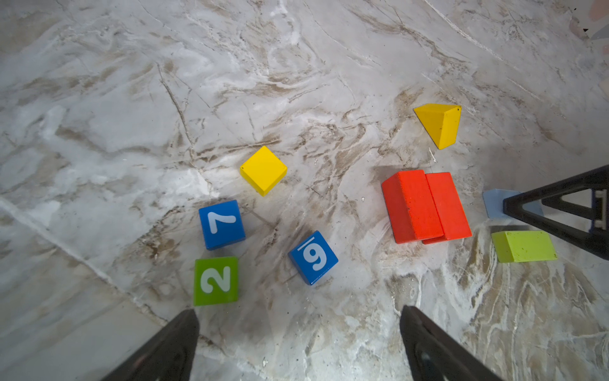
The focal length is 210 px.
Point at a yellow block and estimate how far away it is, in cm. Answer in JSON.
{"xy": [263, 171], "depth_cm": 18.7}
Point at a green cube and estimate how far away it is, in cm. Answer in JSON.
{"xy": [216, 274], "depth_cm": 15.6}
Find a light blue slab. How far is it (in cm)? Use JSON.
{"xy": [493, 196], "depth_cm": 24.8}
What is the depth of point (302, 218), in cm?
19.8
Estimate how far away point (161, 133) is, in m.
0.193
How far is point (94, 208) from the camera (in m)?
0.165
